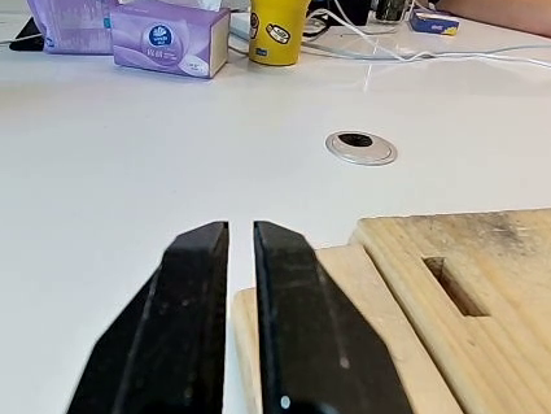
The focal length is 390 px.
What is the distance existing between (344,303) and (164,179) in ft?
0.75

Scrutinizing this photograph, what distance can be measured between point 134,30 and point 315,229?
0.34 m

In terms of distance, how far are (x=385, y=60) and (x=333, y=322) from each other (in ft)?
1.92

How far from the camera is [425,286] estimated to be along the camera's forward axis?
0.19 meters

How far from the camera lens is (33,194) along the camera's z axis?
24.2 centimetres

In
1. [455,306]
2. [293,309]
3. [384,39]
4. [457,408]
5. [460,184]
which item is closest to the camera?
[293,309]

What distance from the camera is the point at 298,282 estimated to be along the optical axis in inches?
2.82

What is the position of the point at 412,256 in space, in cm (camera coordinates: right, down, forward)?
(6.8, 2.5, 20.5)

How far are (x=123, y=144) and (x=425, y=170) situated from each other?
0.24 meters

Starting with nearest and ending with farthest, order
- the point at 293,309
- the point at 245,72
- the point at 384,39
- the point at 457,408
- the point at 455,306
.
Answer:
the point at 293,309, the point at 457,408, the point at 455,306, the point at 245,72, the point at 384,39

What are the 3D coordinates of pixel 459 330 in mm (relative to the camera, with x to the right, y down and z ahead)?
(75, 51, 170)

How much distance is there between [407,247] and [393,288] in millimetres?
29

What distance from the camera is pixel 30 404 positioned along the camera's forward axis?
143 mm

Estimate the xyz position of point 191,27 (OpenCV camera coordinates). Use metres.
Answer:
(-0.093, -0.196, 0.423)

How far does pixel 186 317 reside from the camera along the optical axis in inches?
2.50

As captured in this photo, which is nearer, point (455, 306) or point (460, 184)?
point (455, 306)

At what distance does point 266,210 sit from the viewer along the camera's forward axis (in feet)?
0.85

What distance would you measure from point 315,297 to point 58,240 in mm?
194

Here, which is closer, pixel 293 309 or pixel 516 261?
pixel 293 309

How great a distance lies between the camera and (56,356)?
0.16m

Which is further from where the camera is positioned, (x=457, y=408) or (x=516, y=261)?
(x=516, y=261)

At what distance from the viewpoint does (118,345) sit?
59mm

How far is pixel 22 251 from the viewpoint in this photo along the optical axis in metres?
0.20
